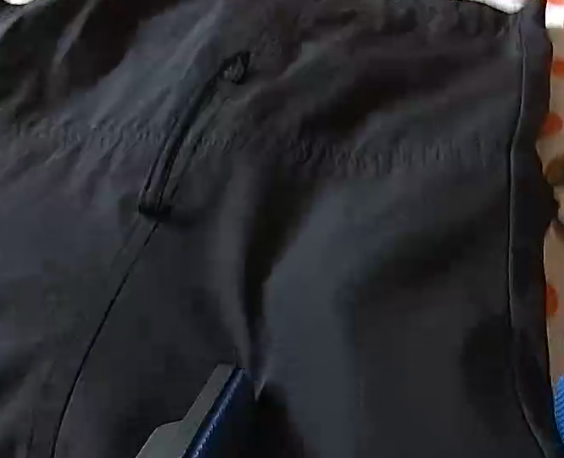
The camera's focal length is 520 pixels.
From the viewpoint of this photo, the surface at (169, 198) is 0.18 m away.
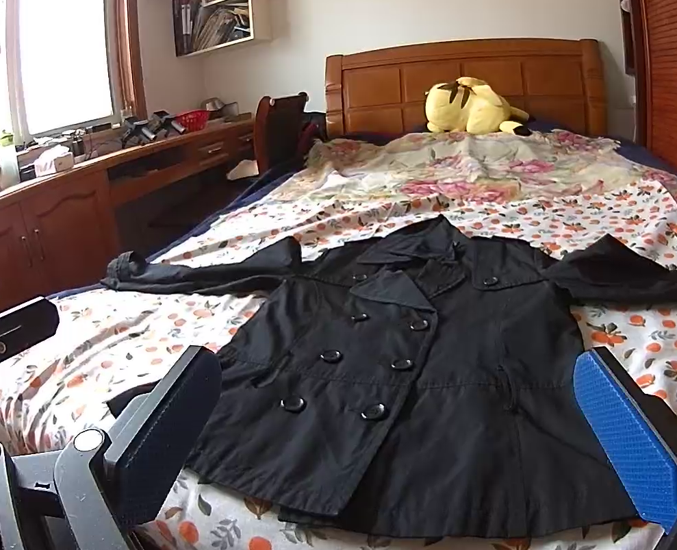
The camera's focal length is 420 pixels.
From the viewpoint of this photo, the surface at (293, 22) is 2.21 m away.
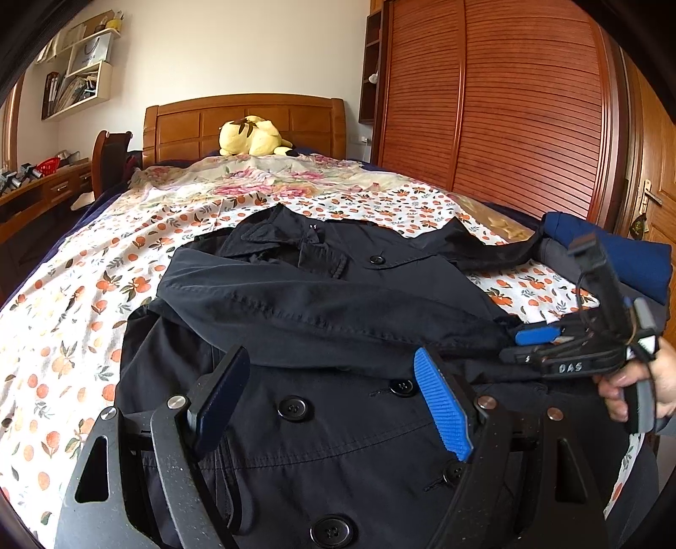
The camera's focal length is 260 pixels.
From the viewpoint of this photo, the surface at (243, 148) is 1.30 m away.
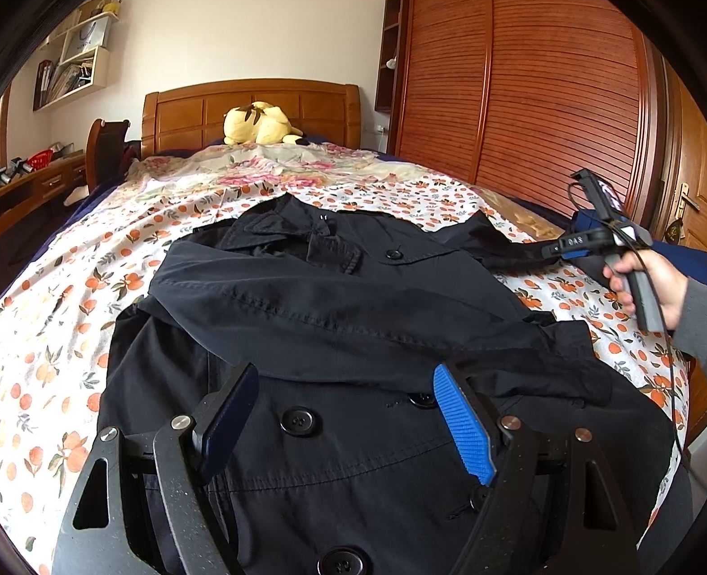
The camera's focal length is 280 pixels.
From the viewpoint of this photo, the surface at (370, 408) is 0.17 m away.
